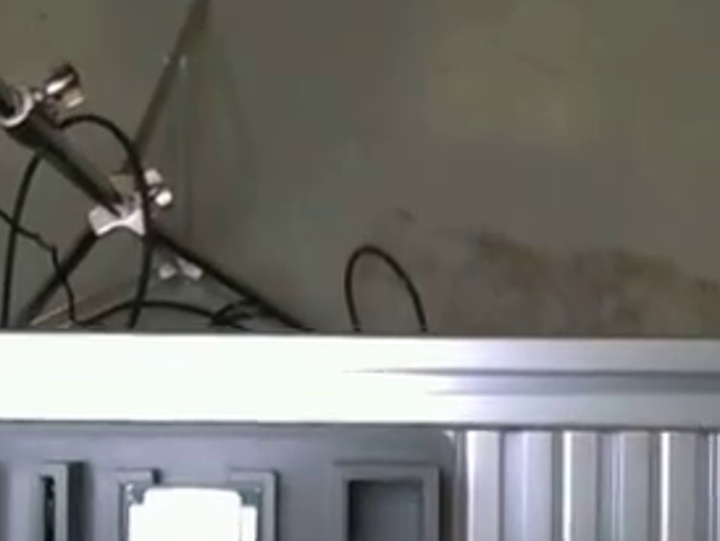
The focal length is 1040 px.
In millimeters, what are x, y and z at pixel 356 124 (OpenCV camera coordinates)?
(-6, -175, 1309)

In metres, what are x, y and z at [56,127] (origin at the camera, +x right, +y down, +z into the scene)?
(-0.189, -0.088, 0.657)

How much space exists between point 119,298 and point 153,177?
0.318m

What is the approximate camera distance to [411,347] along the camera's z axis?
1.383ft

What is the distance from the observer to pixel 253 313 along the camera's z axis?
1.221 m

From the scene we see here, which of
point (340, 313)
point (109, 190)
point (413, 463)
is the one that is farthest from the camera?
point (340, 313)

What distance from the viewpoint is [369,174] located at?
1.298 metres

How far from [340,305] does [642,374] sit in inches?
33.75

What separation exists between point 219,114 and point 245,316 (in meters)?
0.261

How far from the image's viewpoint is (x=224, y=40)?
1323 mm

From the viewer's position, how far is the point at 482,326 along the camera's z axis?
4.164ft

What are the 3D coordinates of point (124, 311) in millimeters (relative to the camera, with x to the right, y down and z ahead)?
(-265, 47, 1166)

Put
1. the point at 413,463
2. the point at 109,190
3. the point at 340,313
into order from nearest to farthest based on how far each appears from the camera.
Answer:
the point at 413,463, the point at 109,190, the point at 340,313

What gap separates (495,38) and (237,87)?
32.4cm

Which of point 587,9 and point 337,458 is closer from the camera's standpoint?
point 337,458

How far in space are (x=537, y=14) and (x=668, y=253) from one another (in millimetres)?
338

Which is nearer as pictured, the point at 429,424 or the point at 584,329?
the point at 429,424

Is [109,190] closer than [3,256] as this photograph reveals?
Yes

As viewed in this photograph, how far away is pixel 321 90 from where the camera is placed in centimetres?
131.5

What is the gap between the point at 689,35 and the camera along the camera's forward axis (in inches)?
52.80

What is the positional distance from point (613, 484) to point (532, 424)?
42 mm

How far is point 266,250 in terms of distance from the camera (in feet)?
4.191

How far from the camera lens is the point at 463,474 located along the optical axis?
41.5 cm
